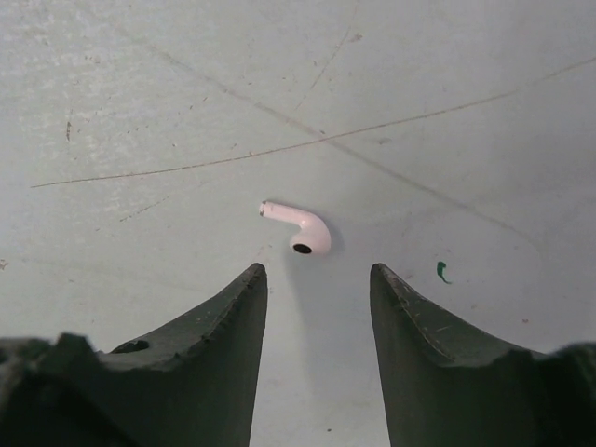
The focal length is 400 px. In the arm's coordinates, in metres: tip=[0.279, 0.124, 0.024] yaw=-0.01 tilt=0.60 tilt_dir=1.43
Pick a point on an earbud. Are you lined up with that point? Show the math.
Earbud: pixel (310, 241)
Going straight down, the gripper lands at: (312, 253)
Error right in the picture: about -0.001 m
Error up in the picture: about 0.006 m
Picture right, in the arm's axes = (cos(yaw), sin(yaw)) = (cos(-0.01), sin(-0.01)) = (1.000, -0.010)
Picture up, in the arm's axes = (-sin(yaw), cos(yaw)) = (0.010, 1.000)
Move = error right * picture right + error up * picture up = -0.001 * (1.000, -0.010) + 0.006 * (0.010, 1.000) = (-0.001, 0.006) m
Goal = tip + move = (0.279, 0.124) + (-0.001, 0.006) = (0.278, 0.130) m
Distance to move = sqrt((-0.001)^2 + 0.006^2) = 0.006 m
Lined up (within 0.02 m)? 0.006 < 0.02, so yes
